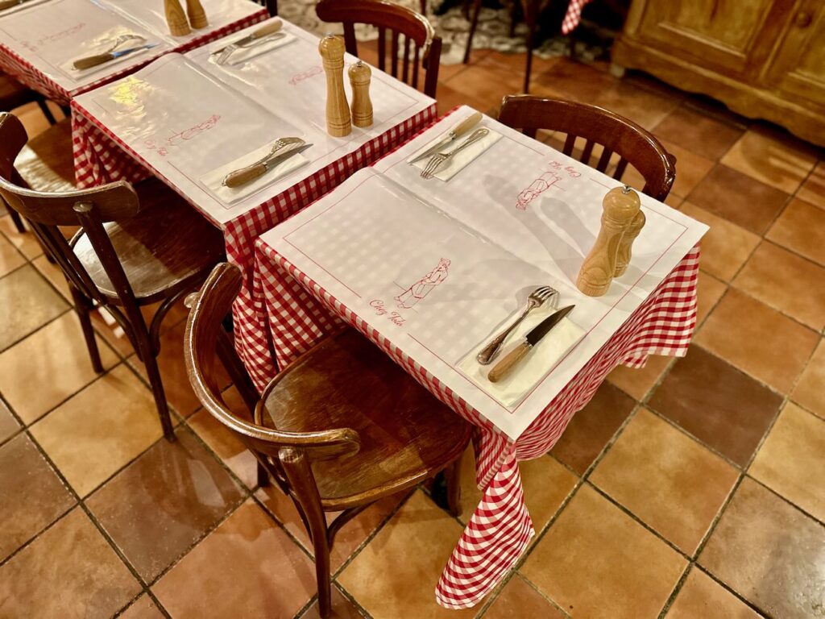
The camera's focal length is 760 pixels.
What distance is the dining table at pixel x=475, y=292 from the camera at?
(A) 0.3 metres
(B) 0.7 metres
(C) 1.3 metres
(C) 1.3 metres
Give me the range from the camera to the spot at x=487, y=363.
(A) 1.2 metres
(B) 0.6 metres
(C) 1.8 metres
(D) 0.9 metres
(A) 1.2 metres
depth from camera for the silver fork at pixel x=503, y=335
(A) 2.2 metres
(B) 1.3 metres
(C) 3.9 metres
(B) 1.3 metres
